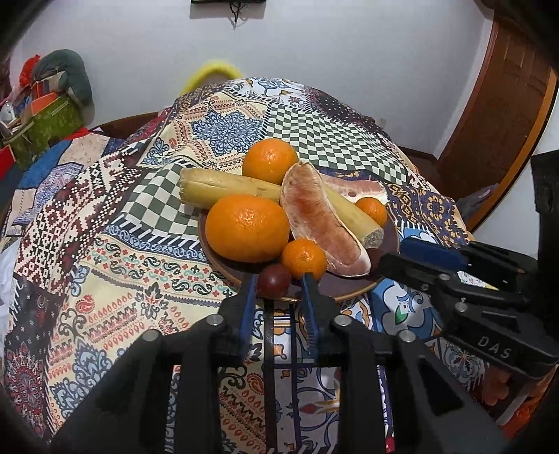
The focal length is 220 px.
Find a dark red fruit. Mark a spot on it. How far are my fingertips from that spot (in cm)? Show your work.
Where the fingertips would meet: at (279, 281), depth ≈ 13.1 cm
Dark red fruit: at (274, 279), depth ≈ 12.8 cm
Ahead = object depth − fingertip depth = 12.8 − 13.1 = -0.3 cm
Right of the fingertips ≈ -0.3 cm
Down from the fingertips ≈ -0.1 cm
Total distance = √(ahead² + right² + down²) = √((-0.3)² + (-0.3)² + (-0.1)²) = 0.4 cm
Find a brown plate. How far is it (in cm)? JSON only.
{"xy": [332, 286], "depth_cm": 14.9}
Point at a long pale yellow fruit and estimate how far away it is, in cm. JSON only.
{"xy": [202, 186], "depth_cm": 17.5}
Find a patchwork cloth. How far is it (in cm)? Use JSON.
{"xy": [111, 262], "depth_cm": 13.2}
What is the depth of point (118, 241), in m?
0.143
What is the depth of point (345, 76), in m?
1.131
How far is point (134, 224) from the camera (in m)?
0.161
